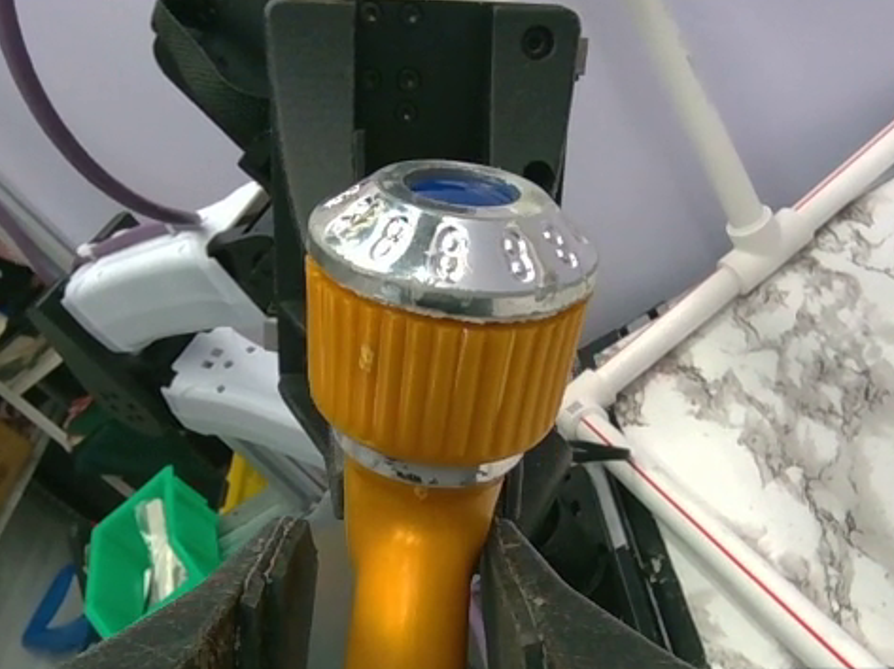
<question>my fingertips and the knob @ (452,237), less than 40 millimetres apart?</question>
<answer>No</answer>
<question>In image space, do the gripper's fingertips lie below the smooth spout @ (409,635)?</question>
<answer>No.</answer>
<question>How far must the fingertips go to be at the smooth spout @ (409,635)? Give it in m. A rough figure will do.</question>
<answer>Estimated at 0.04 metres.</answer>
